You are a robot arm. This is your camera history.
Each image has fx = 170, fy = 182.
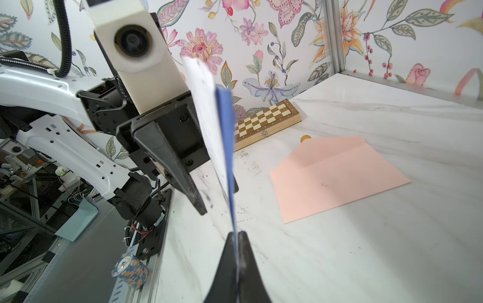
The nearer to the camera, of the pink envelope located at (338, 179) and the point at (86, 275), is the pink envelope located at (338, 179).
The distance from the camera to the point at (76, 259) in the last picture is 53.2 cm.
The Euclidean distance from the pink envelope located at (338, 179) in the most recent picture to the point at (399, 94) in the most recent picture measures 29.0 cm.
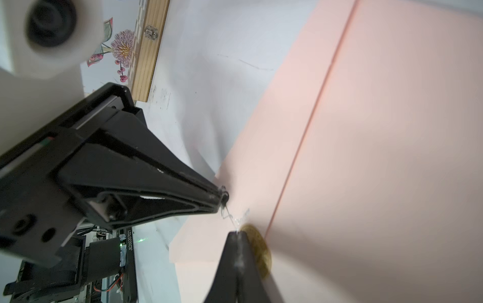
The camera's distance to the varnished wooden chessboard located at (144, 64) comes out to 30.0 cm.
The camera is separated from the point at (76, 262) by 27.6 cm.
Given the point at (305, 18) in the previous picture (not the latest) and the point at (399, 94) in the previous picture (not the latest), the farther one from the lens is the point at (305, 18) in the previous picture (not the latest).
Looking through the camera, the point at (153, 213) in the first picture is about 45.7 cm away.
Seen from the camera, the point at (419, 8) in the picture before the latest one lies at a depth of 37.9 cm.
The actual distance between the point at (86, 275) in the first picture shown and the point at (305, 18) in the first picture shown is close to 100.5 cm.
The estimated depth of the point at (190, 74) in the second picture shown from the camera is 16.5 cm.
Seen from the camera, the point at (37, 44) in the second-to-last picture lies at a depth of 49.2 cm.
